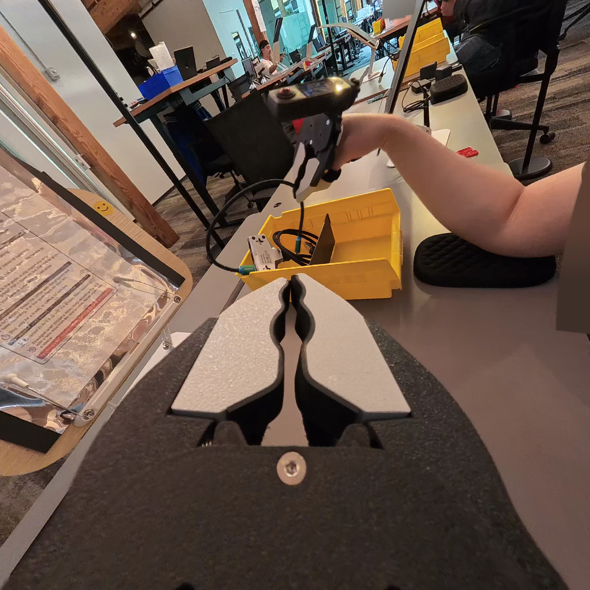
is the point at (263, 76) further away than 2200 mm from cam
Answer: Yes
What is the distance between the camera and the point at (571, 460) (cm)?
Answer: 23.3 cm
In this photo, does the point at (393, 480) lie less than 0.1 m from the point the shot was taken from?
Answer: Yes
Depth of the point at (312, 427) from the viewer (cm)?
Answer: 33.1 cm
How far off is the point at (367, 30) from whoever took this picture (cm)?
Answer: 482.8 cm
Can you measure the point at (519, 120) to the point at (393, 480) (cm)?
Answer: 301.1 cm
